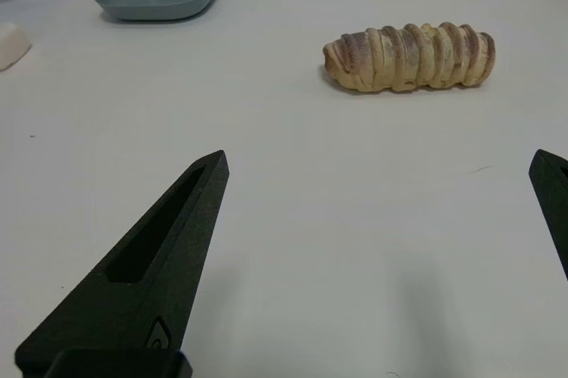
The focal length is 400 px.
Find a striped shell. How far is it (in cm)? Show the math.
Location: (409, 58)
Edges: (325, 62), (494, 51)
Size in the image = √((494 − 325)² + (62 − 51)²) = 169 px
Actual size ≈ 14.5 cm
Depth = focal length × actual size ÷ size in the image = 400 × 14.5 ÷ 169 = 34.3 cm
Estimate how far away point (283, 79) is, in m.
0.364
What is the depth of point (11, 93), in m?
0.347
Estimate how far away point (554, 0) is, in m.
0.514
